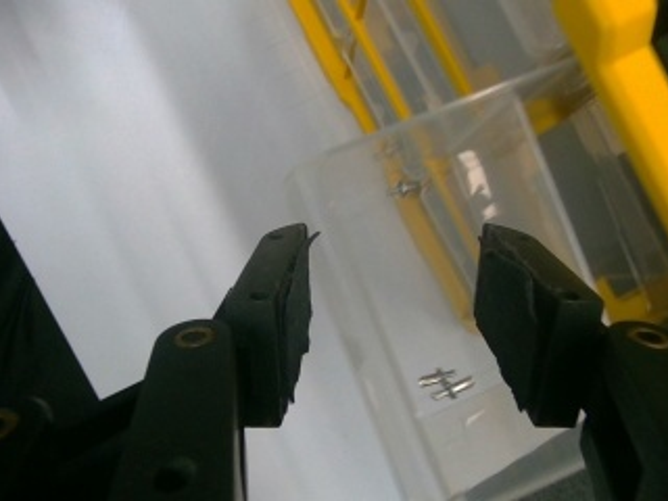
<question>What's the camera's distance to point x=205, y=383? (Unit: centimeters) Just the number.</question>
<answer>6.4</answer>
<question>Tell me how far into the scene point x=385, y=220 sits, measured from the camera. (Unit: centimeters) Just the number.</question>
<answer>43.5</answer>
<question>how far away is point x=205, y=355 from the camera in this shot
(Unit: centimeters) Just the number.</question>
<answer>6.9</answer>
